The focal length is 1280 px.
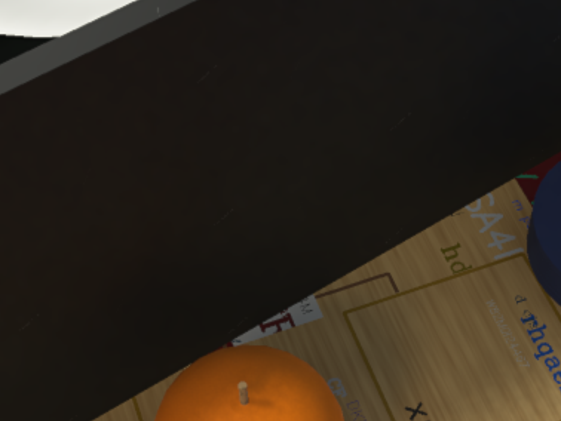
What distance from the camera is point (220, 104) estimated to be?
354 mm

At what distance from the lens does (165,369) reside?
444mm

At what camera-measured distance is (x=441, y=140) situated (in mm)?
439

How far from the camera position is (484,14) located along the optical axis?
398mm

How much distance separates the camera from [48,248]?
356mm

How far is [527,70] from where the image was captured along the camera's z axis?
0.439 meters

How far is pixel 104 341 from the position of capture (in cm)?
40.8
